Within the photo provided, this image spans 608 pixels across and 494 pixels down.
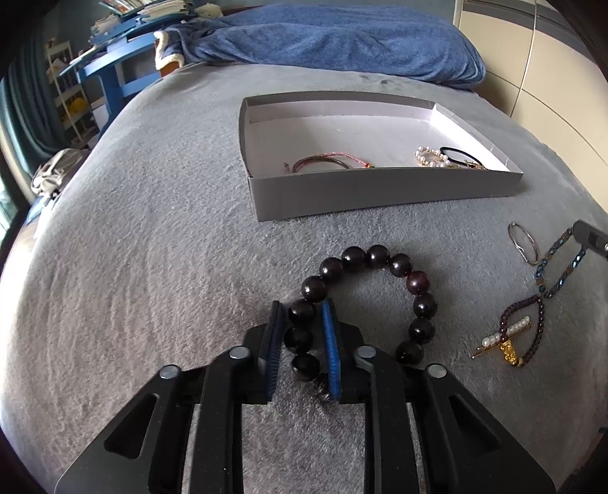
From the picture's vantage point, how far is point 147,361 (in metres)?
0.10

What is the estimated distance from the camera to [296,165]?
0.19m

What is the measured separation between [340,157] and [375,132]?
0.291ft

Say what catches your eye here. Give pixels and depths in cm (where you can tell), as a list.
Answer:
- pink cord bracelet [323, 162]
- pearl bracelet [431, 157]
- gold charm [509, 353]
- black hair tie [461, 153]
- shallow grey box [380, 189]: 14.9 cm
- silver ring [524, 243]

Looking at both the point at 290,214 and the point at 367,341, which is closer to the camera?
the point at 367,341

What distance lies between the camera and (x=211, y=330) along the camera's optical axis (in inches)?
4.34

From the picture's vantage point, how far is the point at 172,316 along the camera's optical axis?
0.11 meters

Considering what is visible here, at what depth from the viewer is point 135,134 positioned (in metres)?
0.25

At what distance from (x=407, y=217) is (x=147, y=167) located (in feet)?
0.84

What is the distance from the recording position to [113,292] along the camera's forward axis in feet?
0.38

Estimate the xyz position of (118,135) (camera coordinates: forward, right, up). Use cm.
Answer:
(25.8, -30.5, 19.0)

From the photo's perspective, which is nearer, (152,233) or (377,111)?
(152,233)

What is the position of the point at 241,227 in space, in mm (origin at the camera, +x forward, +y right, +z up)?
(153, -42, 16)

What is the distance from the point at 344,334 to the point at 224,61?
953 mm

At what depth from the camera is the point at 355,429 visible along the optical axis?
0.08m

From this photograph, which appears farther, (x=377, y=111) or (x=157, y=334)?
(x=377, y=111)

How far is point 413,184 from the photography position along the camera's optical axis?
150 millimetres

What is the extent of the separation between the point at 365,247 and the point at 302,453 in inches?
4.80
